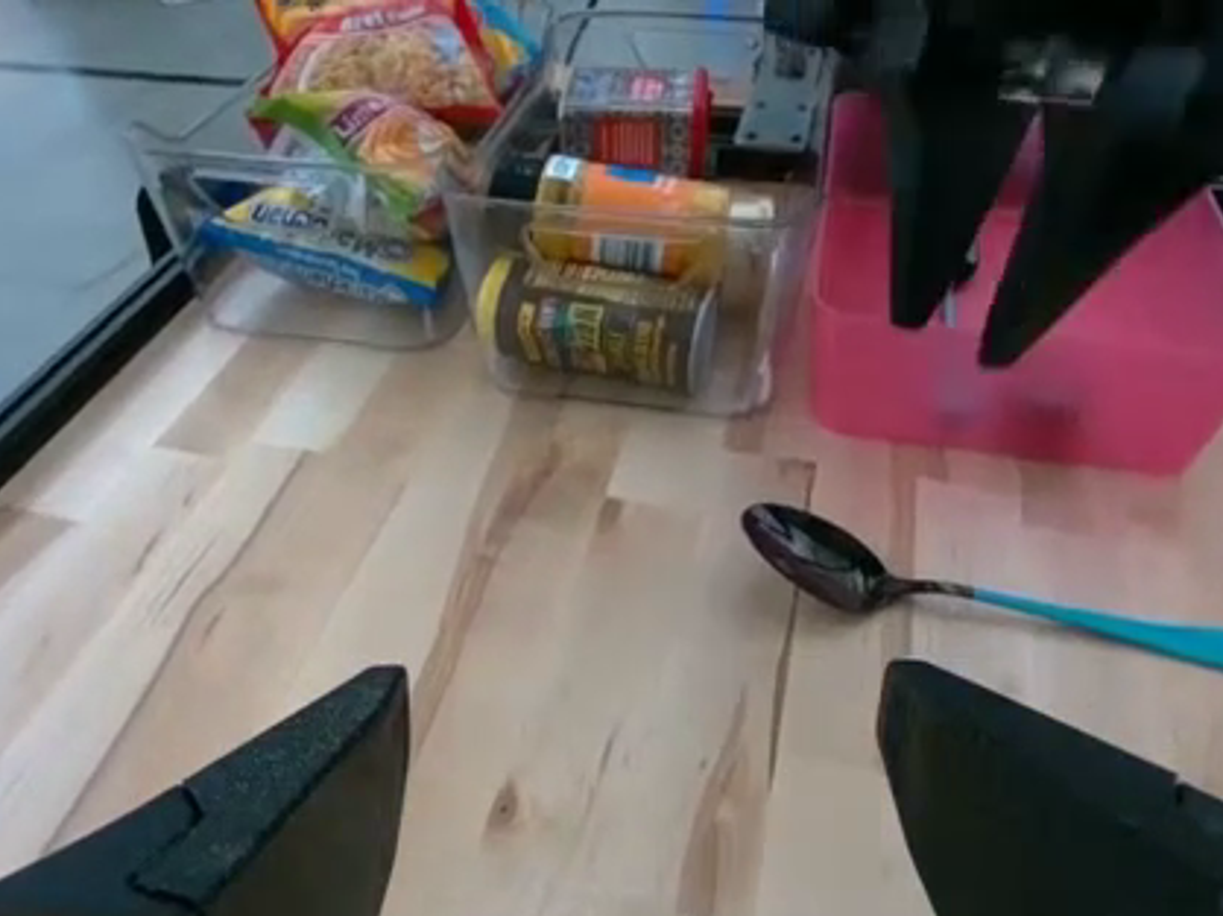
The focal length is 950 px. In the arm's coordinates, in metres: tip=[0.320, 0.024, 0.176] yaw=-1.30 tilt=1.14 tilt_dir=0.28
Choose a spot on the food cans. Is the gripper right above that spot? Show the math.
Food cans: at (612, 279)
Where the gripper would land: below the image
Error right in the image ≈ 0.009 m
Error up in the image ≈ 0.331 m
Image right, in the arm's axes = (cos(yaw), sin(yaw)) = (cos(-1.30), sin(-1.30)) = (0.267, -0.964)
Image up, in the arm's axes = (-sin(yaw), cos(yaw)) = (0.964, 0.267)
Move = error right × image right + error up × image up = 0.009 × (0.267, -0.964) + 0.331 × (0.964, 0.267) = (0.321, 0.080) m
Goal = tip + move = (0.320, 0.024) + (0.321, 0.080) = (0.641, 0.104) m
Length of the move = √(0.321² + 0.080²) = 0.331 m
Lined up (within 0.02 m)? 0.331 ≥ 0.02, so no
